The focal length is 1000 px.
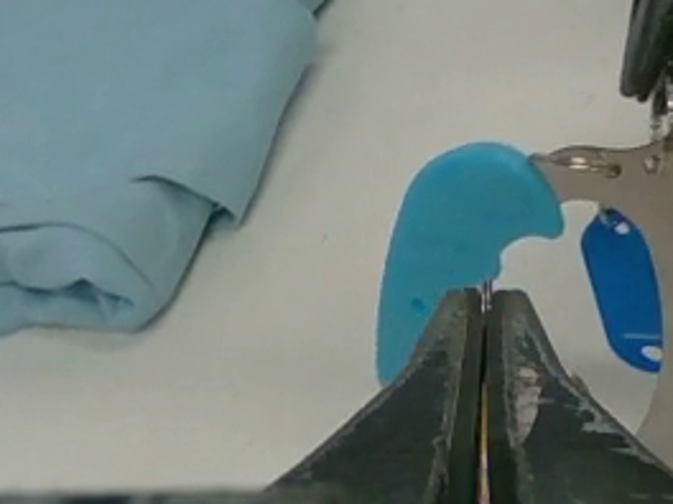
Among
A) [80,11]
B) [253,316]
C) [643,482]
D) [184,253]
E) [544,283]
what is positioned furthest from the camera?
[80,11]

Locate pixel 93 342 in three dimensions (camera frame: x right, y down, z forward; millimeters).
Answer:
(-108, 40, 478)

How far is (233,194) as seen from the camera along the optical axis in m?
0.48

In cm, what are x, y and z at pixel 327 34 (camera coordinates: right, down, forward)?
(-0.5, -12.7, 58.1)

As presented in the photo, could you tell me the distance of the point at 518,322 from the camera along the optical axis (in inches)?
4.95

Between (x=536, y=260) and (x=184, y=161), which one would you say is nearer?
(x=536, y=260)

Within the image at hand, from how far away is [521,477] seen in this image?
0.265ft

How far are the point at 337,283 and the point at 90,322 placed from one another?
120 millimetres

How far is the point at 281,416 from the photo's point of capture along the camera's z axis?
396 millimetres

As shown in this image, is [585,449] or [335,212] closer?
[585,449]

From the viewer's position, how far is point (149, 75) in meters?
0.54

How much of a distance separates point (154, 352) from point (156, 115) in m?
0.13

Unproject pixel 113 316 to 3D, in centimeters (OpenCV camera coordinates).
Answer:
(-9.5, 2.8, 45.8)

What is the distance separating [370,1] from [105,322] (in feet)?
0.81

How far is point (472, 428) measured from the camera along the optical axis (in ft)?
0.32

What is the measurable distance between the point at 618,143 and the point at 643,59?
9.99 inches

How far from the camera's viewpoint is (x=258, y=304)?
447mm

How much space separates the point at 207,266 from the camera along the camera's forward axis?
479 millimetres

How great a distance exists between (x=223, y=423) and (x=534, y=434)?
32.7cm

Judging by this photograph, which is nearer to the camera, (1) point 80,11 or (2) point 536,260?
(2) point 536,260

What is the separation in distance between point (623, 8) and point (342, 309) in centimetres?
21.0

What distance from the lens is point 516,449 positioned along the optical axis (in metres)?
0.09

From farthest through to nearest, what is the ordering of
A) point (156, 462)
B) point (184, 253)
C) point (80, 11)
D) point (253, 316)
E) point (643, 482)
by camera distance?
point (80, 11) → point (184, 253) → point (253, 316) → point (156, 462) → point (643, 482)
